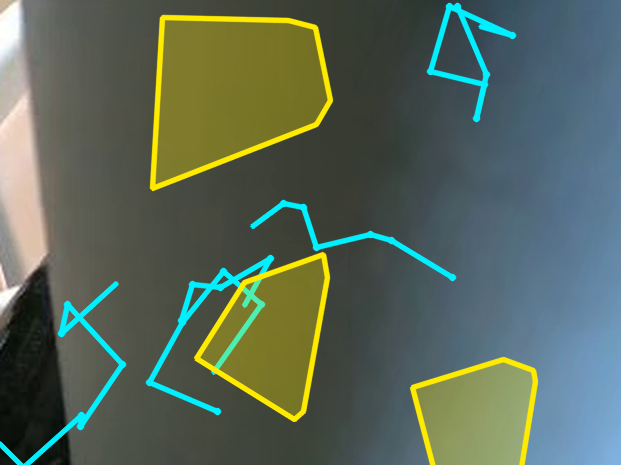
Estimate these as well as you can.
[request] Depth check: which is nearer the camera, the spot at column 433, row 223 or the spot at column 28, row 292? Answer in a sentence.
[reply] The spot at column 433, row 223 is nearer.
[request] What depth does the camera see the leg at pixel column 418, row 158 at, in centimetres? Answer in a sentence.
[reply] I'd say 4.5 cm.
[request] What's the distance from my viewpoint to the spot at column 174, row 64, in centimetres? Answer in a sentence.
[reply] Its depth is about 4.5 cm.
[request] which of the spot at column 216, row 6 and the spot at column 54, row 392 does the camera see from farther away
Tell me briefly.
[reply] Farther: the spot at column 54, row 392
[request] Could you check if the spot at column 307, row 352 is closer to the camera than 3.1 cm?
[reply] no
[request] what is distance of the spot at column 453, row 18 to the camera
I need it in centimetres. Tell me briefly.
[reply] Close to 4.1 cm.
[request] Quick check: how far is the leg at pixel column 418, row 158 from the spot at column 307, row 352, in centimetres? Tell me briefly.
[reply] 1.6 cm
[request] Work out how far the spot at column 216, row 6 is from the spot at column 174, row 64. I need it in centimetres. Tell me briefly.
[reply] Around 0.5 cm, point to point.
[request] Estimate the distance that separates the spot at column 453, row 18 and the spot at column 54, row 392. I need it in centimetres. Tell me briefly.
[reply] About 4.4 cm apart.
